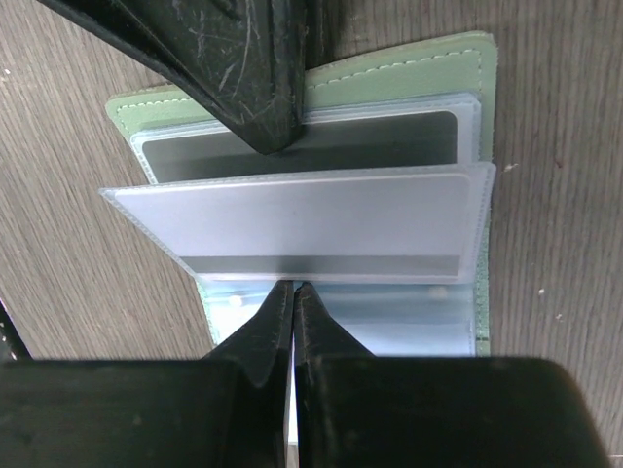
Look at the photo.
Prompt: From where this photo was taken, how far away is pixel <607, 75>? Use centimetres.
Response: 10.7 cm.

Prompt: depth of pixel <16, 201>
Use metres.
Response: 0.161 m.

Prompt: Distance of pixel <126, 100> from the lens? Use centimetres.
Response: 13.2 cm.

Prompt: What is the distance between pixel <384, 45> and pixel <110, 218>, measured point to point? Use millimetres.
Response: 114 mm.

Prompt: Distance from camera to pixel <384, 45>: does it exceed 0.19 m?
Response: No.

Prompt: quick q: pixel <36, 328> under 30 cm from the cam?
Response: Yes.

